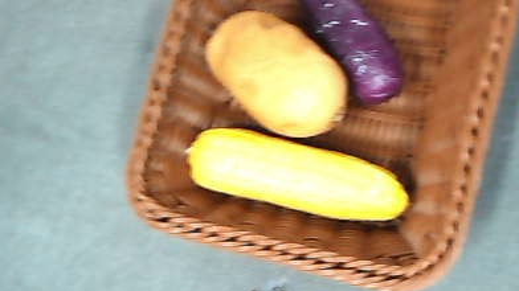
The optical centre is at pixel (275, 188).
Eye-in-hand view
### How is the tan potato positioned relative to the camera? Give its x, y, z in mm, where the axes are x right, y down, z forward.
(3, -61, 326)

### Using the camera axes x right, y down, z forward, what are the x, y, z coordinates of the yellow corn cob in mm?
(-19, -15, 344)

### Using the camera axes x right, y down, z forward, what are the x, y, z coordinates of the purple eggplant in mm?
(44, -88, 341)

